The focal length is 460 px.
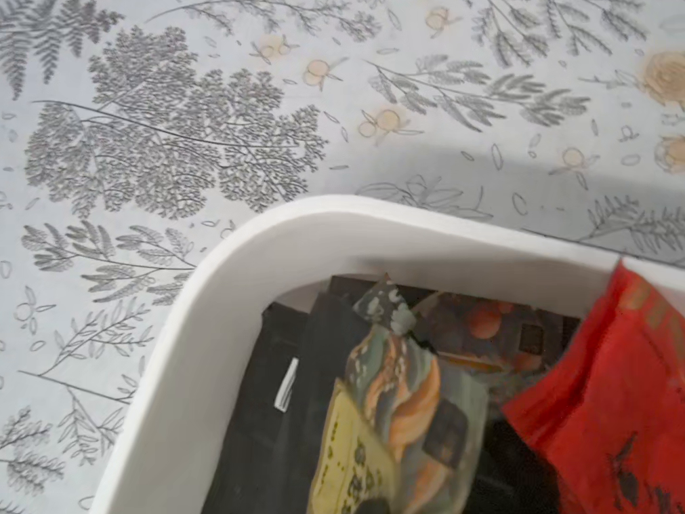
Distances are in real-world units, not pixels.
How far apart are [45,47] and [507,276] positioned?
0.277 metres

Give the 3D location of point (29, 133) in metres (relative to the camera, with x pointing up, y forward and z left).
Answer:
(0.059, 0.259, 0.159)

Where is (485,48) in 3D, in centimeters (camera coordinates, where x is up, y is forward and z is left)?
(9.8, 22.4, -7.3)

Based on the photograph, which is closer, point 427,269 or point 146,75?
point 427,269

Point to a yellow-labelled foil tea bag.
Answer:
[389,433]

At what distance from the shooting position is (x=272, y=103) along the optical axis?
0.778ft

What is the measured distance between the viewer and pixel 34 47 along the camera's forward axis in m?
0.277

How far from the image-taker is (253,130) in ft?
0.769

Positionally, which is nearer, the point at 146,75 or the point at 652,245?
the point at 652,245

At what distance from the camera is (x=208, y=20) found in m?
0.261

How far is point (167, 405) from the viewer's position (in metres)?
0.142

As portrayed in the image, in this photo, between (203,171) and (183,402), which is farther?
(203,171)

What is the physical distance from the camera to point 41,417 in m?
0.211

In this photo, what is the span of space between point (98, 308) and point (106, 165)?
6.8cm

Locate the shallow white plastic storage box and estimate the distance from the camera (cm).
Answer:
(247, 251), 14.5 cm

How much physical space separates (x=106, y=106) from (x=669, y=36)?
0.288 m

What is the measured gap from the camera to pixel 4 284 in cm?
23.4

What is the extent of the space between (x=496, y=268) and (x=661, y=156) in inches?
4.65

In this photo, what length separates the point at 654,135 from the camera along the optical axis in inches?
7.63
